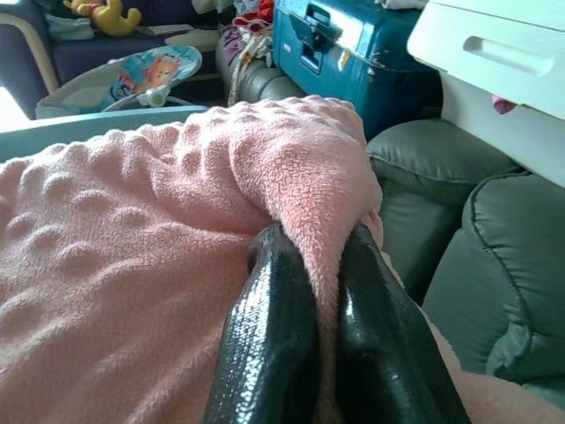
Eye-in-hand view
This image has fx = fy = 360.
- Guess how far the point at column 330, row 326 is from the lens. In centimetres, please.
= 6.3
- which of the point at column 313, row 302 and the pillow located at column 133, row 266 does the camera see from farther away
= pillow located at column 133, row 266
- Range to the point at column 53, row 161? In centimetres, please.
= 14.3
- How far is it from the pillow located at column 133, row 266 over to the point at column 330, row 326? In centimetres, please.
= 6.0
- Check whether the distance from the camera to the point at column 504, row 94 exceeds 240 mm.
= Yes.
